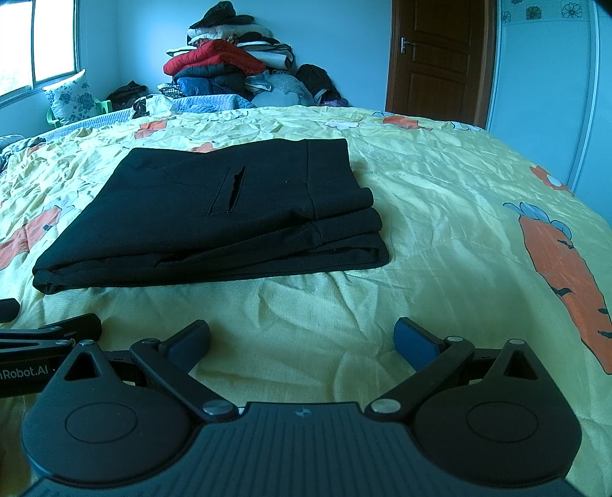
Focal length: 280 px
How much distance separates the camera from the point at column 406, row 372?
125 millimeters
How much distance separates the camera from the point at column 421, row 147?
391 millimeters
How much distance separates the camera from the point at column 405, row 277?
179 millimeters
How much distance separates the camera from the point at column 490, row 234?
214 millimeters
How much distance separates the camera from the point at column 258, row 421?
52 millimeters
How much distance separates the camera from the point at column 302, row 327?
150 millimeters
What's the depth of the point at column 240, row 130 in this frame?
469 millimeters
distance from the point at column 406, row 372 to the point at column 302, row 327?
59 millimeters
